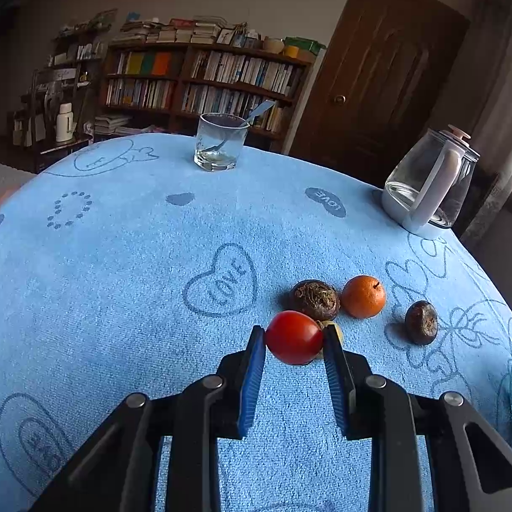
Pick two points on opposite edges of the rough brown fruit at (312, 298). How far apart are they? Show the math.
True size ≈ 4.1 cm
Edge pixels: (293, 286), (337, 313)
Size in the image = √((337 - 293)² + (313 - 286)²) = 52 px
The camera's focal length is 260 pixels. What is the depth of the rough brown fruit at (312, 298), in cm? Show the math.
Distance = focal length · true size / size in the image = 260 · 4.1 / 52 = 20.5 cm
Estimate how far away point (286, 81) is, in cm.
133.2
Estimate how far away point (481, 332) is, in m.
0.274
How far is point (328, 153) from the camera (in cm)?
174.0
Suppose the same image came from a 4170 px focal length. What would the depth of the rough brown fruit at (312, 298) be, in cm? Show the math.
Distance = focal length · true size / size in the image = 4170 · 4.1 / 52 = 328.8 cm
